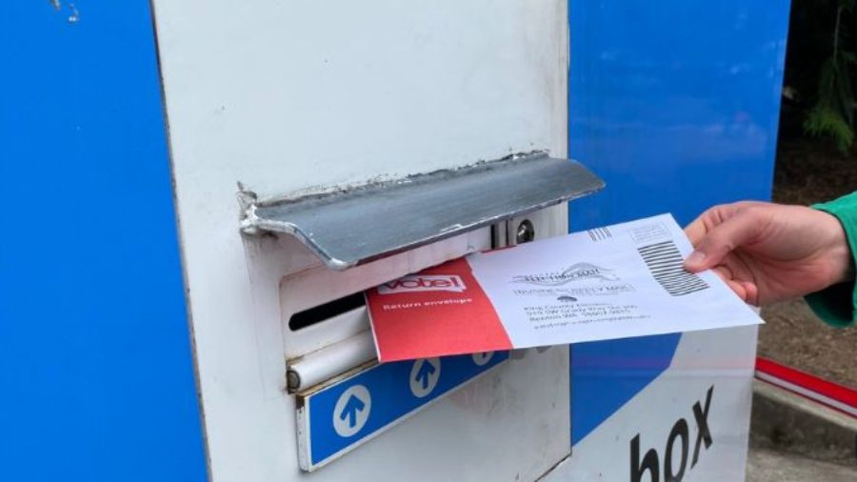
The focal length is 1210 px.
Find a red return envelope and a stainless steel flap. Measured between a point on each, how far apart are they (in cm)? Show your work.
Red return envelope: pixel (554, 294), depth: about 84.3 cm
Stainless steel flap: pixel (420, 207), depth: about 79.1 cm
Difference across the image: about 11.0 cm
Depth difference = 84.3 - 79.1 = 5.2 cm
Straight-line distance = sqrt(difference across the image^2 + depth difference^2) = sqrt(11.0^2 + 5.2^2) = 12.2 cm
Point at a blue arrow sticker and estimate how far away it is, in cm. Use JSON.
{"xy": [378, 401], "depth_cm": 83.0}
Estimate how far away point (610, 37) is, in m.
1.030
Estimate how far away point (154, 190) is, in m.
0.682
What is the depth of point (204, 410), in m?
0.723
